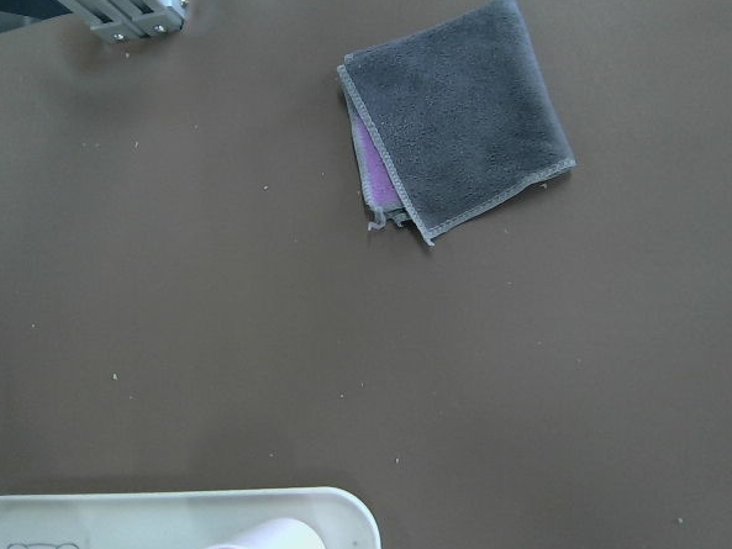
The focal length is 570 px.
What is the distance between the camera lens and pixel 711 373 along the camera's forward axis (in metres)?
0.323

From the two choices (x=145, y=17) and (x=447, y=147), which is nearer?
(x=447, y=147)

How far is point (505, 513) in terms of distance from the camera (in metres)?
0.341

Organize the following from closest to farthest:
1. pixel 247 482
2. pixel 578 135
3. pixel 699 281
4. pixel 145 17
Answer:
1. pixel 699 281
2. pixel 578 135
3. pixel 247 482
4. pixel 145 17

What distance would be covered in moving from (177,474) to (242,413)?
0.205ft

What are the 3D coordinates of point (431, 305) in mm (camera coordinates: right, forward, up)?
(42, 364, -20)

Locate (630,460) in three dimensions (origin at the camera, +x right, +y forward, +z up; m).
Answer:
(0.153, 0.329, -0.108)

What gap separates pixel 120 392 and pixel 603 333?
32.6 cm

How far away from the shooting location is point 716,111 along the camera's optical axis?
0.336m

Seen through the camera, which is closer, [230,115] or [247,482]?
[247,482]

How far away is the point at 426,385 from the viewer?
1.180 feet

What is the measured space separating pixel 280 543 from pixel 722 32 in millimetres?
404

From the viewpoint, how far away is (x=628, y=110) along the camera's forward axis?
34.8cm

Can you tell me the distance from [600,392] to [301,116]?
264 millimetres

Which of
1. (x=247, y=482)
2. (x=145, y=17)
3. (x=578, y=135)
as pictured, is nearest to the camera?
(x=578, y=135)

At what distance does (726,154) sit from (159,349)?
0.386 meters

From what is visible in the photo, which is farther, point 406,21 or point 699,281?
point 406,21

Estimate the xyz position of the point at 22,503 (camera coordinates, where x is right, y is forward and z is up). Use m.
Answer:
(-0.246, 0.414, -0.165)

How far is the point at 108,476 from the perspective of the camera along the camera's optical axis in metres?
0.403

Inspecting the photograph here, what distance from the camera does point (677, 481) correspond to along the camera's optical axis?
0.322 meters

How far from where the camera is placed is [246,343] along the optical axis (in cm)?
39.0

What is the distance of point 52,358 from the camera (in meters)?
0.423

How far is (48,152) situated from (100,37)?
96 millimetres
